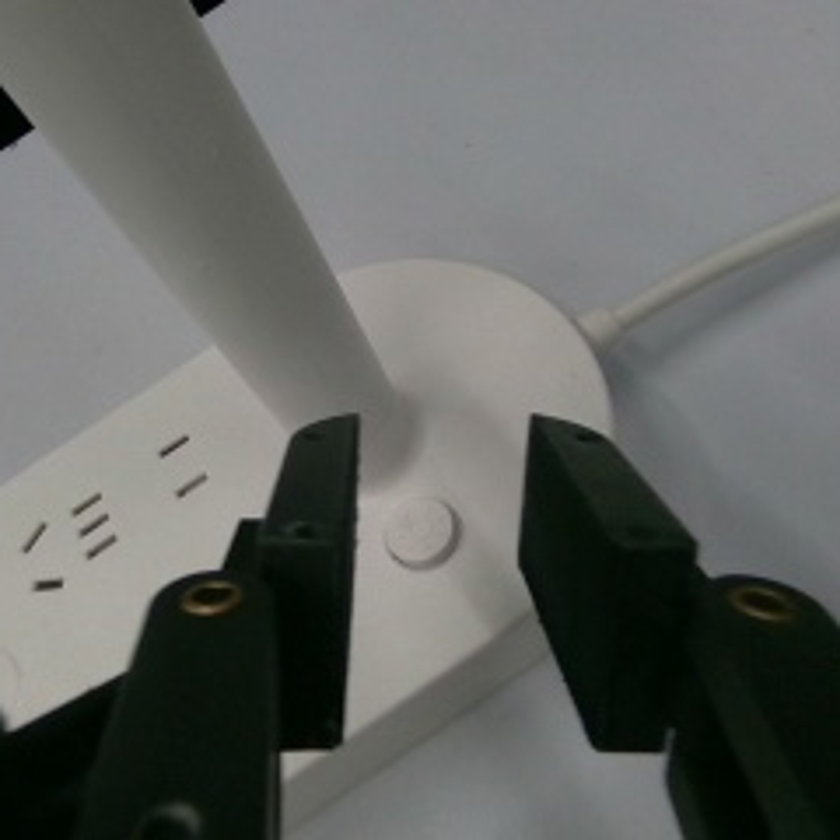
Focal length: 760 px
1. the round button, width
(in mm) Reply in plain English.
I'd put it at 14 mm.
